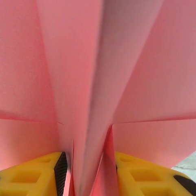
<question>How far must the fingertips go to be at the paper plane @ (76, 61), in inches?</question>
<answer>Around 2.2 inches</answer>
